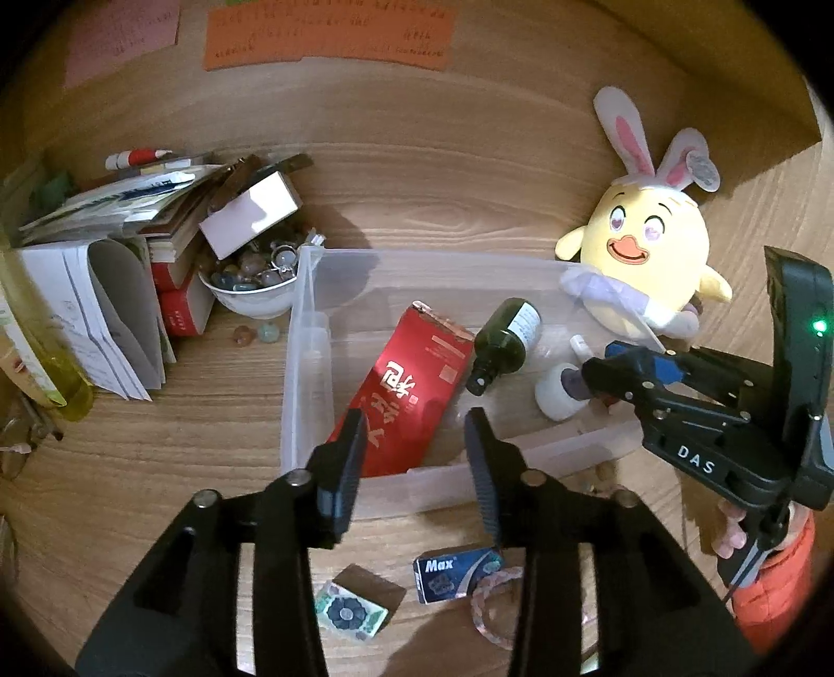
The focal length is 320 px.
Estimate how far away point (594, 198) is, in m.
0.332
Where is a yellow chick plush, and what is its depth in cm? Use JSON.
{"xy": [651, 250], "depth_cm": 24.1}
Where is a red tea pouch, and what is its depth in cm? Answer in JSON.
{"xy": [407, 395], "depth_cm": 20.5}
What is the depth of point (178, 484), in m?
0.145
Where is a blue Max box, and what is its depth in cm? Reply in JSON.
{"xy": [453, 573], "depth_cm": 13.7}
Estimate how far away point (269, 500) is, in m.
0.065
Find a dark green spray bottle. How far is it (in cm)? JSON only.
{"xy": [503, 339], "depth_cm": 22.5}
